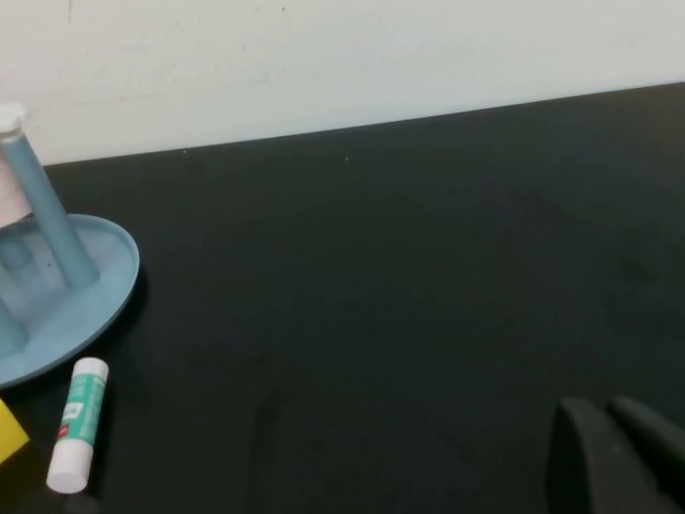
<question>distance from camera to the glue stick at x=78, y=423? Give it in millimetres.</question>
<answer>about 338 millimetres</answer>
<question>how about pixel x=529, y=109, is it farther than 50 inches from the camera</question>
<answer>no</answer>
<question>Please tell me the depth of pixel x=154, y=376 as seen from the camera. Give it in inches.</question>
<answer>about 14.8 inches</answer>
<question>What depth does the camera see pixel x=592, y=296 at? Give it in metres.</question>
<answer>about 0.396 metres</answer>
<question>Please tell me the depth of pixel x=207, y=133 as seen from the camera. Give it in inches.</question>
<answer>about 22.7 inches</answer>
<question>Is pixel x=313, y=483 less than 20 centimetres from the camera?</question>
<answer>no</answer>
